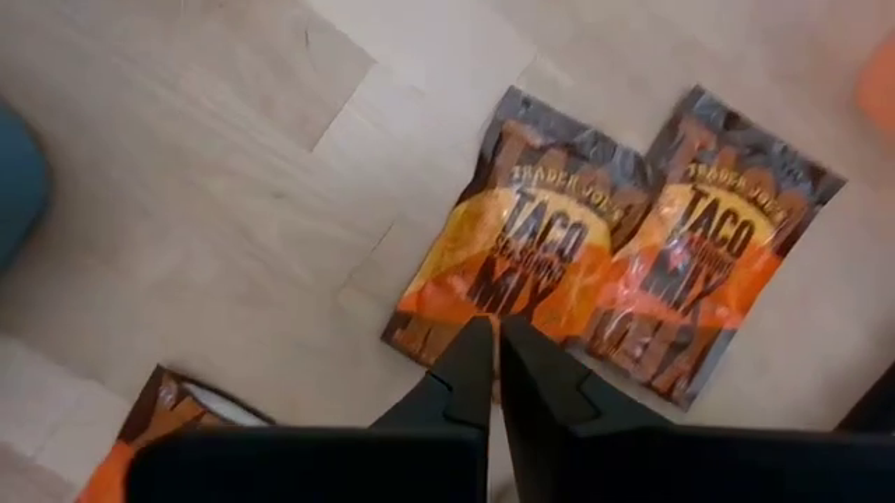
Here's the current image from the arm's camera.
> Say how far the tool tip is from the packet at [744, 196]. Roughly is fine.
The Euclidean distance from the gripper fingertips to the packet at [744, 196] is 16 cm.
